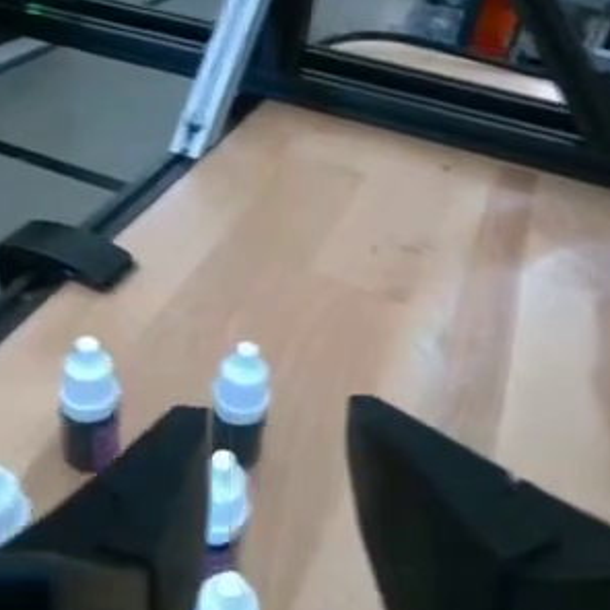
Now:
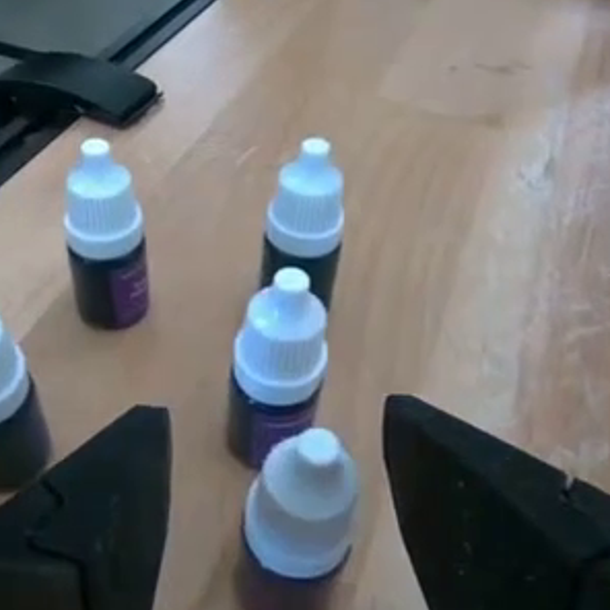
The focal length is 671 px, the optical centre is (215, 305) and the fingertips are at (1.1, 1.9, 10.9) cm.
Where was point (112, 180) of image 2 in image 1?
[98, 367]
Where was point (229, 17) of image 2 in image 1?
[195, 192]
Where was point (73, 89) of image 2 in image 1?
[63, 257]
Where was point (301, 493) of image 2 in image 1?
out of view
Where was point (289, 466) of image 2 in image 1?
[213, 599]
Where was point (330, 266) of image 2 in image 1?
[259, 431]
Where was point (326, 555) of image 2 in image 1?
out of view
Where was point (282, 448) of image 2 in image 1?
[209, 584]
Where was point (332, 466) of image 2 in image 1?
[242, 599]
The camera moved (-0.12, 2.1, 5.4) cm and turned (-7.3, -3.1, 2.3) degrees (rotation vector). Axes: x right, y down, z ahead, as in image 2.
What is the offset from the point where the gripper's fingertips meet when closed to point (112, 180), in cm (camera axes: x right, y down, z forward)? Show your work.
In image 1: (98, 367)
Lens distortion: small
With the camera's turn undone = (98, 367) rotated by (7.3, 3.1, -2.3) degrees = (136, 285)
Disparity in y = 285 - 180 = 105 px
Pixels from centre = 285 - 305 = -20 px
Depth = (focal length * move down - pixels from centre * move ahead) / disparity = (671 * 2.1 - (-20) * 5.4) / 105 = (1409.1 - (-108)) / 105 = 1517.1 / 105 = 14.4 cm
Right of the camera = (x - centre x) * depth / focal length = (112 - 215) * 14.4 / 671 = -2.2 cm
Down from the camera = (y - centre y) * depth / focal length = (180 - 305) * 14.4 / 671 = -2.7 cm
From the fingertips = (right, down, depth) - fingertips = (-2.2, -2.7, 14.4) - (1.1, 1.9, 10.9) = (-3.3, -4.6, 3.5) cm
If I closed now, would that point be between the fingertips? no
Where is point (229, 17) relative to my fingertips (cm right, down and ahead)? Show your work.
In image 1: (195, 192)
Lens distortion: small
With the camera's turn undone = (195, 192) rotated by (7.3, 3.1, -2.3) degrees = (225, 102)
Disparity in y = 102 - 17 = 85 px
Pixels from centre = 102 - 305 = -203 px
Depth = (focal length * move down - pixels from centre * move ahead) / disparity = (671 * 2.1 - (-203) * 5.4) / 85 = (1409.1 - (-1096.2)) / 85 = 2505.3 / 85 = 29.5 cm
Right of the camera = (x - centre x) * depth / focal length = (229 - 215) * 29.5 / 671 = 0.6 cm
Down from the camera = (y - centre y) * depth / focal length = (17 - 305) * 29.5 / 671 = -12.7 cm
From the fingertips = (right, down, depth) - fingertips = (0.6, -12.7, 29.5) - (1.1, 1.9, 10.9) = (-0.5, -14.6, 18.6) cm
If I closed now, would that point be between the fingertips? no
